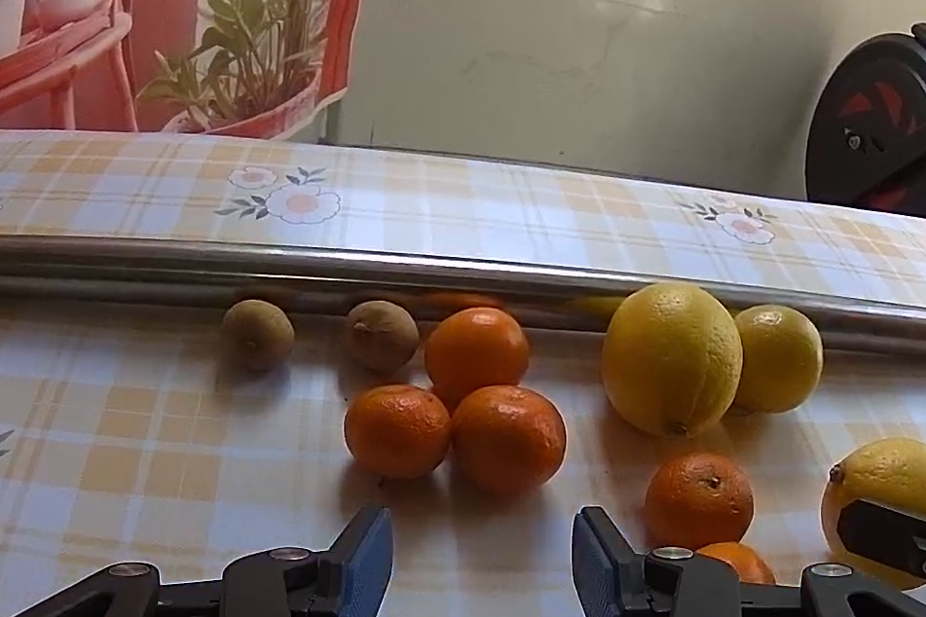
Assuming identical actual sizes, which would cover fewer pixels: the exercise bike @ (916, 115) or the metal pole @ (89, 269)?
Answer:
the exercise bike
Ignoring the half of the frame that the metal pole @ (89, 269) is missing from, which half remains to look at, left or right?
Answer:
left
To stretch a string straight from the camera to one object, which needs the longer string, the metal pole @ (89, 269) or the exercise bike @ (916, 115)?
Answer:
the exercise bike
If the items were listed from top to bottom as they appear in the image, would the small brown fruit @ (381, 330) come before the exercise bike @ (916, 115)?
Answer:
no
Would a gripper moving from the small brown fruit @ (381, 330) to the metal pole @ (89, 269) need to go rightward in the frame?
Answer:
no
